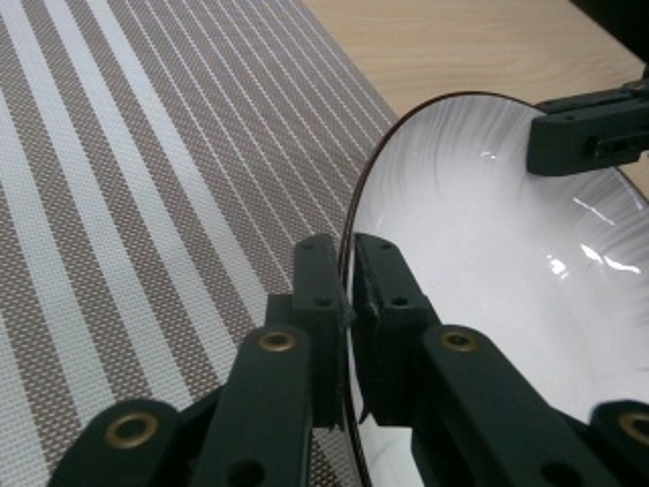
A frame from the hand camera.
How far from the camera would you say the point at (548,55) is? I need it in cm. 48.8 cm
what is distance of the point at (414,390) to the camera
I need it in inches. 3.1 in
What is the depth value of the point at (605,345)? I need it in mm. 193 mm
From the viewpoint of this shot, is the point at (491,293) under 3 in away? no
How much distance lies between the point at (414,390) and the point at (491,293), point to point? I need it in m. 0.117 m
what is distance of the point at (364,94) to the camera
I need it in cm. 30.1 cm
